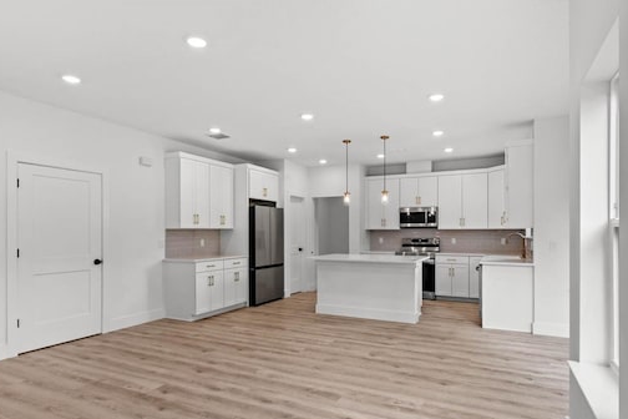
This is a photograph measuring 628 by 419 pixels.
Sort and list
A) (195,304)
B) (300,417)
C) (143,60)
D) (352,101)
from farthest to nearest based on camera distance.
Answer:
(195,304) → (352,101) → (143,60) → (300,417)

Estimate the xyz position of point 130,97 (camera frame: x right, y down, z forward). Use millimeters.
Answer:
(-1951, -1180, 4315)

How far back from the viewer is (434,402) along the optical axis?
2907 millimetres

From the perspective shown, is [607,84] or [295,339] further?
[295,339]

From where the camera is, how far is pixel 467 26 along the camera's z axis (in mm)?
2796

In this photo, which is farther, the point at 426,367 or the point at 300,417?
the point at 426,367

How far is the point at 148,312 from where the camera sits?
5.74m

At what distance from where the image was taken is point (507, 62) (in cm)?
338

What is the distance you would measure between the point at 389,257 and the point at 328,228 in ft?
10.9

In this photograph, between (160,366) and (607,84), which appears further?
(160,366)

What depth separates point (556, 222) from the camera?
486cm

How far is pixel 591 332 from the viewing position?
201 cm

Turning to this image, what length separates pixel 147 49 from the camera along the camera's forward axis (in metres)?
3.17

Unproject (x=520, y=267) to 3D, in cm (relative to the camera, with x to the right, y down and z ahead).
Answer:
(267, 75, 505)

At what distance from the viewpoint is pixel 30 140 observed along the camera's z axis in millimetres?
4438

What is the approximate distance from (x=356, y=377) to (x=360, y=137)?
12.0 ft

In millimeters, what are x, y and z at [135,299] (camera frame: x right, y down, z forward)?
(-2491, 1269, 5548)

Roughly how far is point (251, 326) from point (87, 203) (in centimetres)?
259

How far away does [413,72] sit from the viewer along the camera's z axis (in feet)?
11.8

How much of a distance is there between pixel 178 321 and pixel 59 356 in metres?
1.75

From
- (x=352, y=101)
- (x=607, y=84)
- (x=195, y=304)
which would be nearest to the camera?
(x=607, y=84)

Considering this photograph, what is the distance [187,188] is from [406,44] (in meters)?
4.10

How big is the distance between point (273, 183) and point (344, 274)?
2584mm
